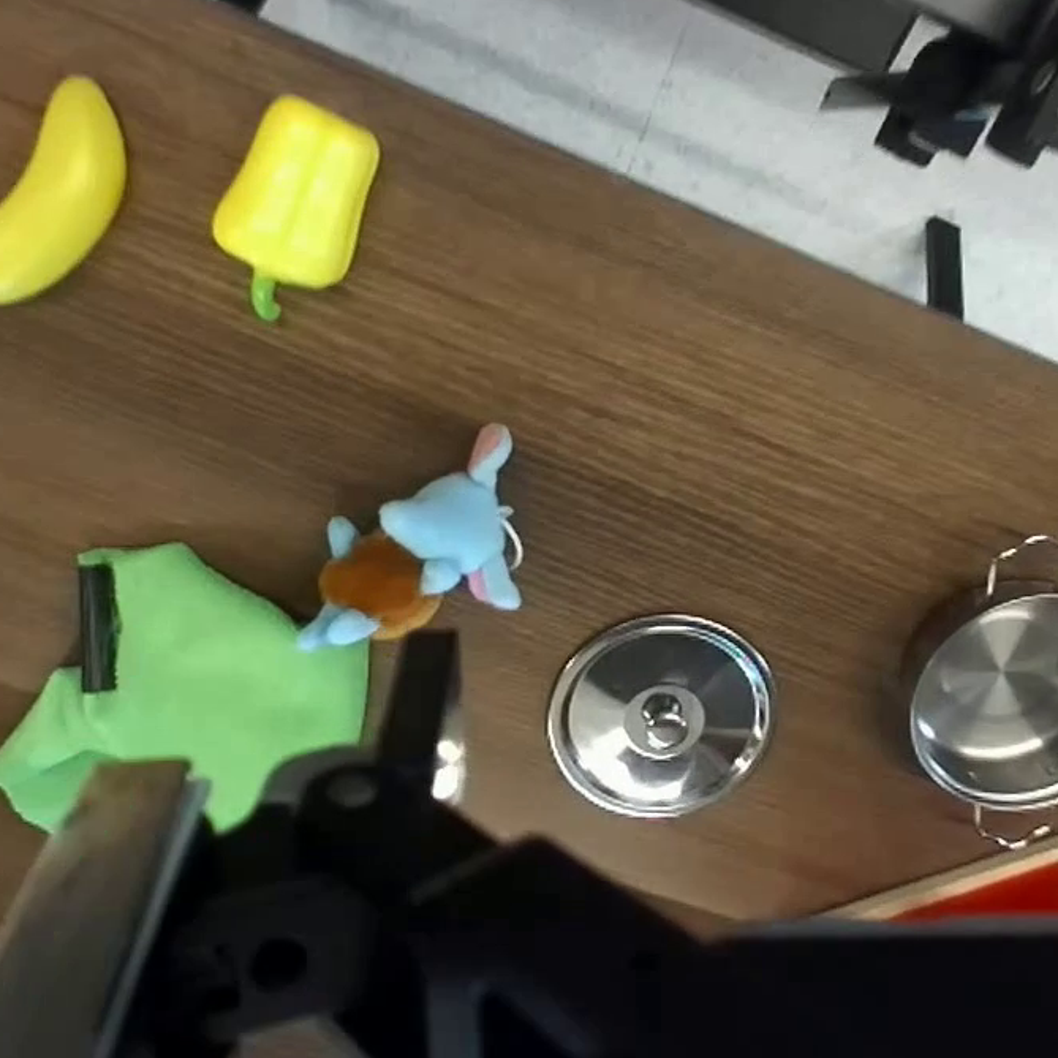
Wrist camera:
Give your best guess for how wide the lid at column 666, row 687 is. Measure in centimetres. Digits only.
9.5
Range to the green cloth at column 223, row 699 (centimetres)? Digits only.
45.6
